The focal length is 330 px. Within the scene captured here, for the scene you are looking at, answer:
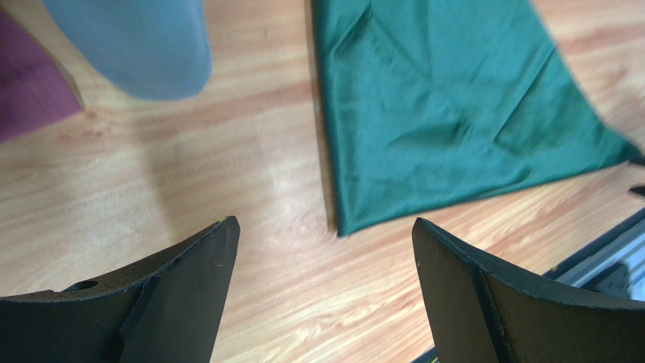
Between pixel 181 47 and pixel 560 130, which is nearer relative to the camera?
pixel 181 47

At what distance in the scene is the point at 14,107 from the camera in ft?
0.567

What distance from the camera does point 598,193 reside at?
1.405 feet

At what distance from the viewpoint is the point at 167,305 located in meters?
0.083

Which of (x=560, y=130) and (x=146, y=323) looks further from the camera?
(x=560, y=130)

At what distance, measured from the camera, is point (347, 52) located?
25.8 centimetres

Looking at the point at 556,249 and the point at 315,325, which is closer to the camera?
the point at 315,325

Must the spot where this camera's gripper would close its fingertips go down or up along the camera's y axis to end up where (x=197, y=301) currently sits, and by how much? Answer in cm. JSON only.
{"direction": "down", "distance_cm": 1.8}

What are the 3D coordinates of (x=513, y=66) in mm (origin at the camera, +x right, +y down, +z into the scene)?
(195, -123, 340)

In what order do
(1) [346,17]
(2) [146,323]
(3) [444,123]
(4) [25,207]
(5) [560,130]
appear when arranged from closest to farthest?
(2) [146,323] → (4) [25,207] → (1) [346,17] → (3) [444,123] → (5) [560,130]

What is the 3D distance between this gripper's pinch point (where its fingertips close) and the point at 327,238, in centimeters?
11.8

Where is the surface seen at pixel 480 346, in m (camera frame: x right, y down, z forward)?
(0.040, 0.042, 0.084)

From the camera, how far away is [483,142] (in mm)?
330

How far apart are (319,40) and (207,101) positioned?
9.6 centimetres

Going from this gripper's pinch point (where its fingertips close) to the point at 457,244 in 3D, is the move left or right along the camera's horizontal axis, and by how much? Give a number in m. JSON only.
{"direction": "right", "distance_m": 0.044}

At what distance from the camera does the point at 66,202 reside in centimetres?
19.1

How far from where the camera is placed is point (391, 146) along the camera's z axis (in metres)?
0.283

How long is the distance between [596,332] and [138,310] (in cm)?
8.4

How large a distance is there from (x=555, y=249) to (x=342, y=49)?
35.4cm

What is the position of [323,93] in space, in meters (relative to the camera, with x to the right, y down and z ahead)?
(-0.003, -0.071, 0.253)

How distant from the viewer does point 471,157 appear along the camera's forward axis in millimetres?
323

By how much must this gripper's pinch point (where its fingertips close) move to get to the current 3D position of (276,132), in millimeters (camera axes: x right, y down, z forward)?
(-36, -57, 92)

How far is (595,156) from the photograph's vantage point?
1.360ft

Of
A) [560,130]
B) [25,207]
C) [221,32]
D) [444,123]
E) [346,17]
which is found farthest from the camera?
[560,130]

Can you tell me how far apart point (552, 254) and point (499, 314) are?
15.76 inches

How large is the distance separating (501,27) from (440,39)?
0.084 metres

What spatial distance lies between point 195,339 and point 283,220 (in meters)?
0.149
